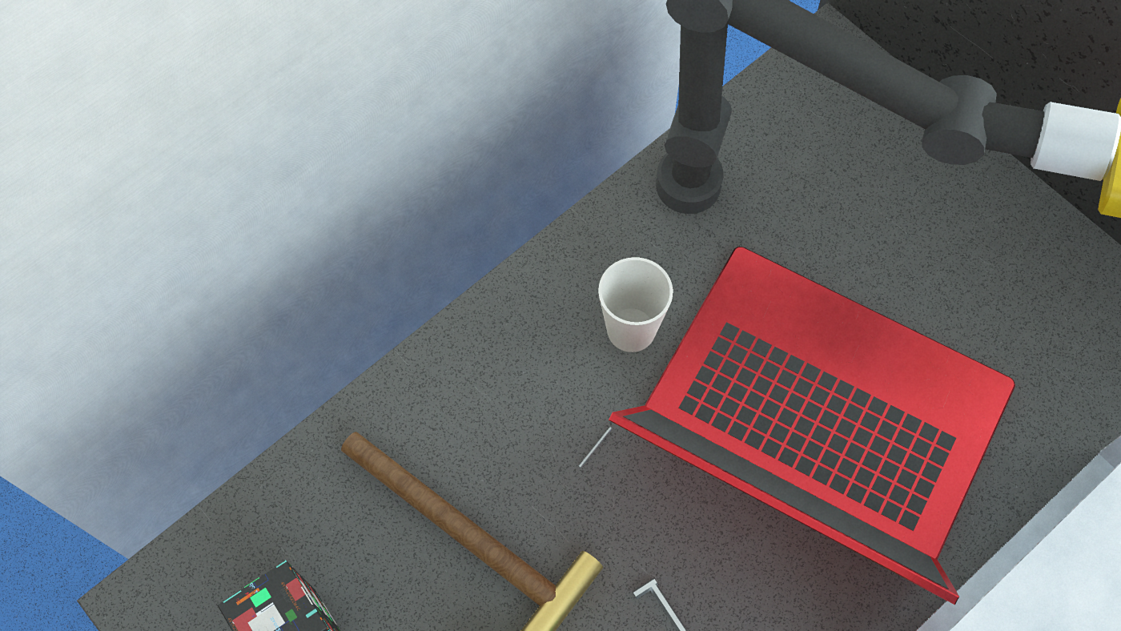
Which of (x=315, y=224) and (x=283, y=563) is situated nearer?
(x=283, y=563)

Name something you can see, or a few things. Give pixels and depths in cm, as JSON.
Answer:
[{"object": "laptop", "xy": [827, 414], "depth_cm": 127.5}, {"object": "cup", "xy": [634, 302], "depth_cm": 132.3}]

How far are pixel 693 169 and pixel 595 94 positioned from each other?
50.8cm

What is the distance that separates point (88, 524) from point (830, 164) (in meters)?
1.067

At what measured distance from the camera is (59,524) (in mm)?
2016

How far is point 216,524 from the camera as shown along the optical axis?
124.9 cm

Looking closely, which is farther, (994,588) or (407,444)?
(407,444)

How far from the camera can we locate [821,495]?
124.3cm

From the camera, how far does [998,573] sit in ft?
3.973

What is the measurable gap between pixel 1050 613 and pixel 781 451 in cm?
37.8

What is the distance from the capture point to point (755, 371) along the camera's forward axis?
1.296 metres

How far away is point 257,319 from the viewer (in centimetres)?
156.6

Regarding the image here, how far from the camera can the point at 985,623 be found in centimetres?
91.8

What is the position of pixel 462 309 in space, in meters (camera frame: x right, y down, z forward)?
(-0.107, -0.007, 1.341)

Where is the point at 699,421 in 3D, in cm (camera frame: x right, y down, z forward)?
(14.4, 11.0, 127.5)

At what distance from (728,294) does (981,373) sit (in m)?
0.276

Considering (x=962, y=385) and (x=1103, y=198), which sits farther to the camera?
(x=962, y=385)

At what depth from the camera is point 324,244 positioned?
154.8 centimetres
